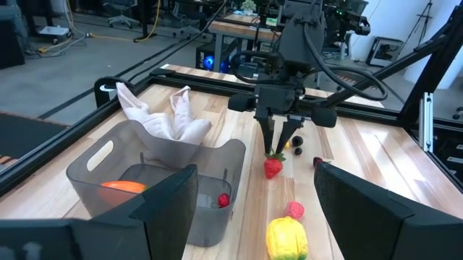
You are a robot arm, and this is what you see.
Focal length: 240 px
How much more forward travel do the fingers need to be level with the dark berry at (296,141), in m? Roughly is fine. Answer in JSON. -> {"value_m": 0.37}
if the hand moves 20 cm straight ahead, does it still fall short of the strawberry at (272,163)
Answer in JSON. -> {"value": true}
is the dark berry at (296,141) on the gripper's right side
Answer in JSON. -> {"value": true}
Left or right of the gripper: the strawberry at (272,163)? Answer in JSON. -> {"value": "right"}
